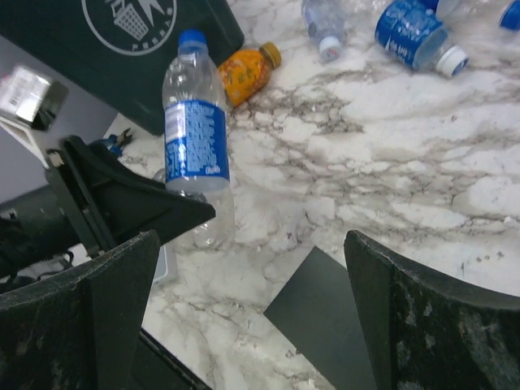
- Wedging a spacer between the white cap seen at [452, 62] and the bottle seen at [193, 95], should it be placed just left or right of the bottle seen at [193, 95] in the image?
- right
- If the image were mirrored left-to-right, which side would the white cap seen at [452, 62] be on relative to the bottle seen at [193, 95], left or right?
- left
